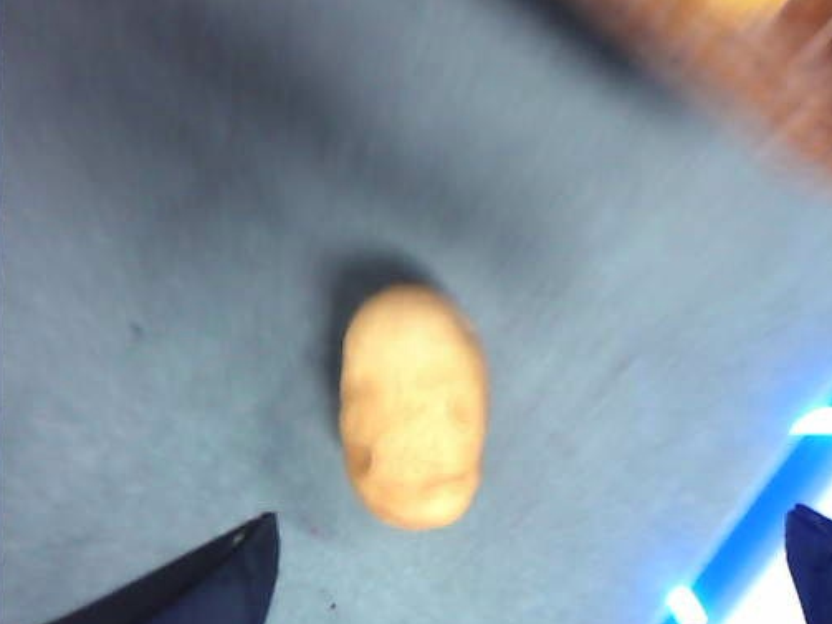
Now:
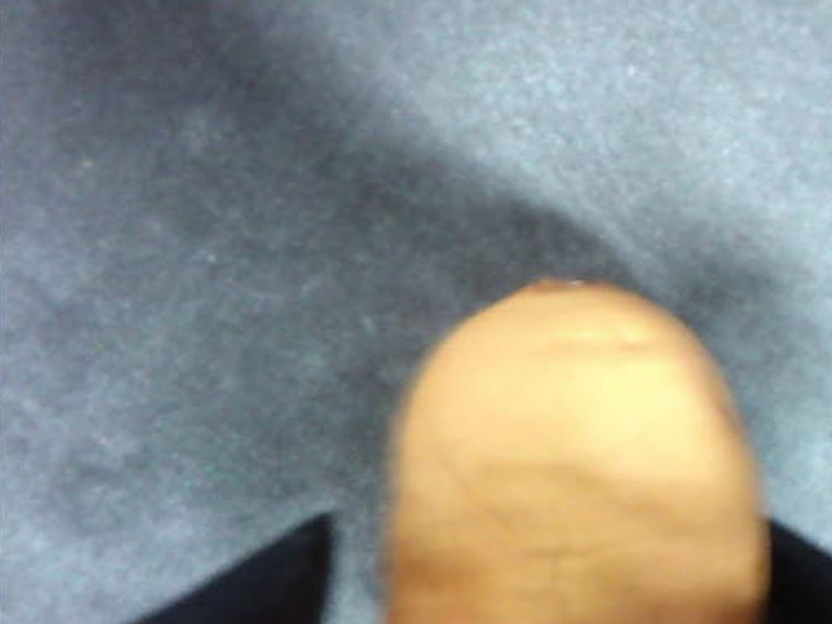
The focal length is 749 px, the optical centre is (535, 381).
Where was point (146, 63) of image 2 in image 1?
[229, 226]
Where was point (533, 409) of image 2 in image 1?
[387, 350]
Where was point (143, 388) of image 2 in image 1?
[222, 366]
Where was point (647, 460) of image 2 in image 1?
[426, 365]
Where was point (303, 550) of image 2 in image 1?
on the gripper
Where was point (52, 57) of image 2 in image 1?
[186, 223]
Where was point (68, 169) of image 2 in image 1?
[192, 271]
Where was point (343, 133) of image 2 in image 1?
[315, 254]
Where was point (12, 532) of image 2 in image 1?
[156, 435]
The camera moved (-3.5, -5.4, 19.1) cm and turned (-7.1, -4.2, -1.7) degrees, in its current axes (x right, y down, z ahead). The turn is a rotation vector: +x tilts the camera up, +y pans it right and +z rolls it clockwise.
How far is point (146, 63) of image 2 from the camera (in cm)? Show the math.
In image 1: (229, 226)
Lens distortion: small
With the camera's turn undone = (229, 226) rotated by (7.1, 4.2, 1.7) degrees = (288, 123)
Parallax in x = 288 - 146 = 142 px
Pixels from centre = 288 - 535 = -247 px
Depth = (focal length · move right - pixels from centre · move ahead) / parallax = (749 · (-3.5) - (-247) · 19.1) / 142 = (-2621.5 - (-4717.7)) / 142 = 2096.2 / 142 = 14.8 cm
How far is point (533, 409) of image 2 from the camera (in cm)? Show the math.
In image 1: (387, 350)
Lens distortion: small
With the camera's turn undone = (387, 350) rotated by (7.1, 4.2, 1.7) degrees = (444, 253)
Parallax in y = 253 - 409 = -156 px
Pixels from centre = 253 - 381 = -128 px
Depth = (focal length · move down - pixels from centre · move ahead) / parallax = (749 · (-5.4) - (-128) · 19.1) / (-156) = (-4044.6 - (-2444.8)) / (-156) = -1599.8 / (-156) = 10.3 cm
